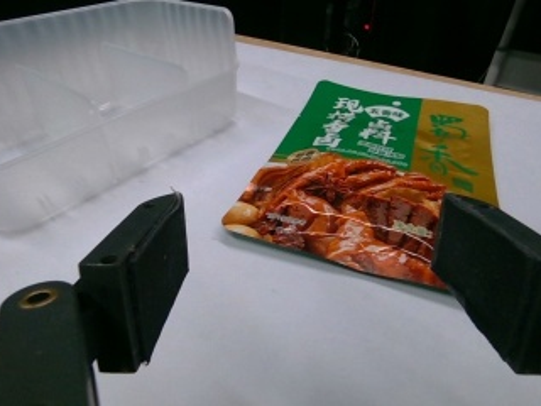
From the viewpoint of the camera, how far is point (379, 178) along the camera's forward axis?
0.248 m

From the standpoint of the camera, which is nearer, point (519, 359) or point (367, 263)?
point (519, 359)

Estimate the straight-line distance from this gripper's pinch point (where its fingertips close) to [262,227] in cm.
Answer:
11.2

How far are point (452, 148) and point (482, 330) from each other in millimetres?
238

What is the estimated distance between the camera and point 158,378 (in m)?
0.160

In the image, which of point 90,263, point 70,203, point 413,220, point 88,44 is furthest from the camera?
point 88,44

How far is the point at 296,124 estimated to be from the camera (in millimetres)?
324

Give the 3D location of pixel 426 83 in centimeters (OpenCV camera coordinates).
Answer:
(17.8, -13.6, 41.3)

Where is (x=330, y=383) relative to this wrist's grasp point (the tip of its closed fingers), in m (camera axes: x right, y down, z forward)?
(0.015, 0.071, 0.046)

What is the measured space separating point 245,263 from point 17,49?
26.3 cm

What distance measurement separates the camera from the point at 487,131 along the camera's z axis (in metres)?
0.305

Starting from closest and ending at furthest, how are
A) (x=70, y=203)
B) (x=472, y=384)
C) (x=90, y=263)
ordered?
(x=90, y=263) → (x=472, y=384) → (x=70, y=203)

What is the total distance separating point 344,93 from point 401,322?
0.819 ft

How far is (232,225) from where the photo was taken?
0.223 meters

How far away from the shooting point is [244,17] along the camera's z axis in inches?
61.02

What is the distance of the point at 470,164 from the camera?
0.271 meters

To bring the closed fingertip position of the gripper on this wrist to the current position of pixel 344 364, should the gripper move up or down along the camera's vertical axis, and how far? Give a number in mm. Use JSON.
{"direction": "down", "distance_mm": 66}

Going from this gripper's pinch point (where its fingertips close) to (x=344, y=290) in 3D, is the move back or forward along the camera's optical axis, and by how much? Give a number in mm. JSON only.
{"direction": "forward", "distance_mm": 82}

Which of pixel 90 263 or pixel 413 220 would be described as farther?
pixel 413 220

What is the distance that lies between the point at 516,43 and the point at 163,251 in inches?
65.80

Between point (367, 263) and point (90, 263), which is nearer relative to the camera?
point (90, 263)

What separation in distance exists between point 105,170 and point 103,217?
35 millimetres

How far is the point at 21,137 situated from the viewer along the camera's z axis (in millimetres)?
322

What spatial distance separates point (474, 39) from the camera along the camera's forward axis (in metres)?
1.433

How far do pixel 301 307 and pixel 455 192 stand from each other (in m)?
0.137

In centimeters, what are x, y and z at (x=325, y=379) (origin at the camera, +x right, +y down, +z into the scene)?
(2.4, 7.7, 15.9)

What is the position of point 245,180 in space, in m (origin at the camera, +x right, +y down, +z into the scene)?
(-0.018, -0.017, 0.273)
